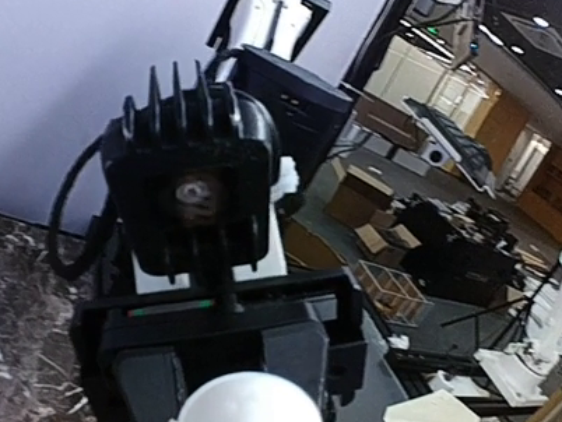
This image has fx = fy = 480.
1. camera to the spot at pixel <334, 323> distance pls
~16.6 cm
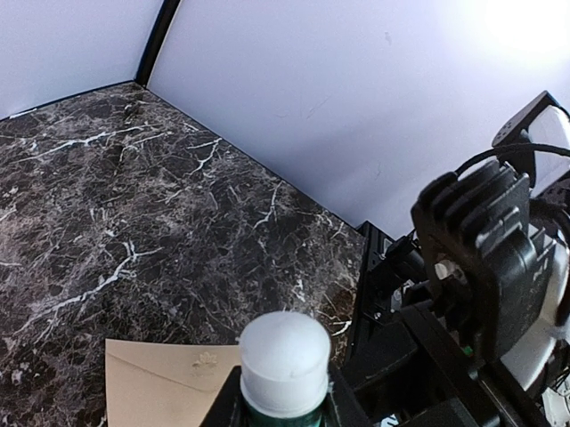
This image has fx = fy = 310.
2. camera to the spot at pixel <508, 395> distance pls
~8.2 cm
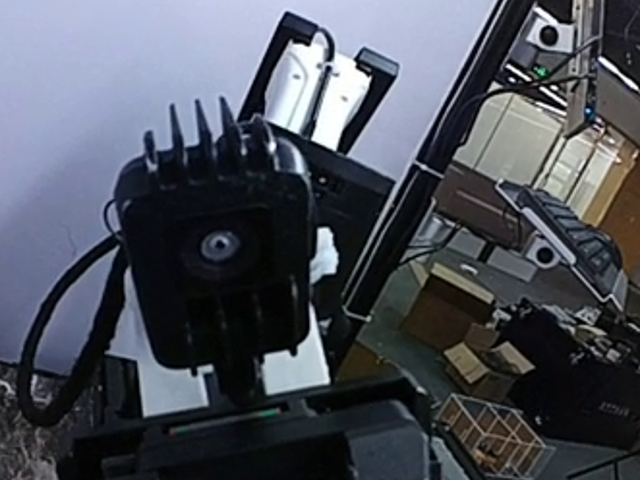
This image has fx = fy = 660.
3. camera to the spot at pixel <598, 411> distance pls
~341.1 cm
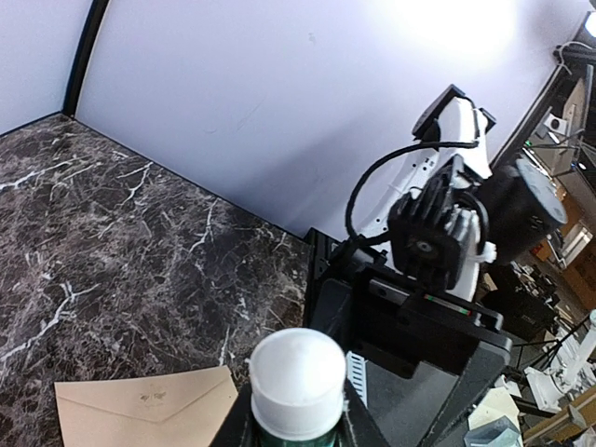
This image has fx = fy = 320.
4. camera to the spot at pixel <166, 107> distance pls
~67.9 cm
